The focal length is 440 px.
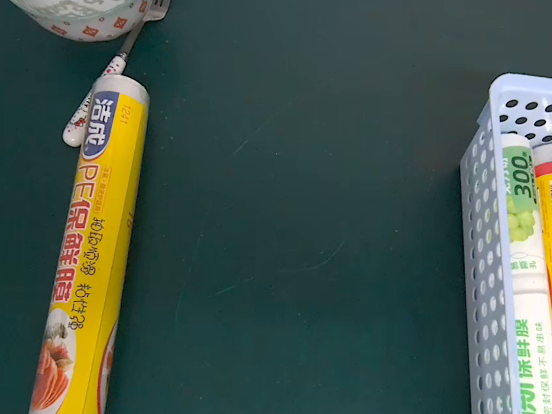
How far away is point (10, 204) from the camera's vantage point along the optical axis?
35.3cm

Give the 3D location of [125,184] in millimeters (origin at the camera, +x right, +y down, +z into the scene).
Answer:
(-100, -12, 323)

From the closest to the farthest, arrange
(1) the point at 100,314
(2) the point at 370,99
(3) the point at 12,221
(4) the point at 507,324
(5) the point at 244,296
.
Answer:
(4) the point at 507,324, (1) the point at 100,314, (5) the point at 244,296, (3) the point at 12,221, (2) the point at 370,99

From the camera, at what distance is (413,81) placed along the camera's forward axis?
0.391 m

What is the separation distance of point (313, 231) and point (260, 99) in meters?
0.119

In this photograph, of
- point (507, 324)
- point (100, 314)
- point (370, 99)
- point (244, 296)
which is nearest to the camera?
point (507, 324)

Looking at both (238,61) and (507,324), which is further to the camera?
(238,61)

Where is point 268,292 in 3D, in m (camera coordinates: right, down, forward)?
(-0.004, 0.058, 0.315)

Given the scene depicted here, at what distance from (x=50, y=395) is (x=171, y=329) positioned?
7.7cm

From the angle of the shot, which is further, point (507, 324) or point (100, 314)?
point (100, 314)

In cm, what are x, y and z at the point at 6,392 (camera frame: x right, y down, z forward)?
(-17.1, 11.4, 29.7)

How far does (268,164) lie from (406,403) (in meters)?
0.198

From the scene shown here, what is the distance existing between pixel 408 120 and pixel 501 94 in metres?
0.087

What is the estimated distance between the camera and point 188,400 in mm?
287

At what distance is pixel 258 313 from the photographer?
30.9cm

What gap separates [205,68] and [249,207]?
0.128 metres

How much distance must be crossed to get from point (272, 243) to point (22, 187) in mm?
189

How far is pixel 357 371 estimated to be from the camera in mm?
291

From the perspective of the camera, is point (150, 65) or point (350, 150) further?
point (150, 65)

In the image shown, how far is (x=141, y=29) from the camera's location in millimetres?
419

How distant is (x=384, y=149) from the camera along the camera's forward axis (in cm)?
36.3

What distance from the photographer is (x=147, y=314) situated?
12.28 inches

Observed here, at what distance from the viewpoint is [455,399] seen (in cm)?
28.1
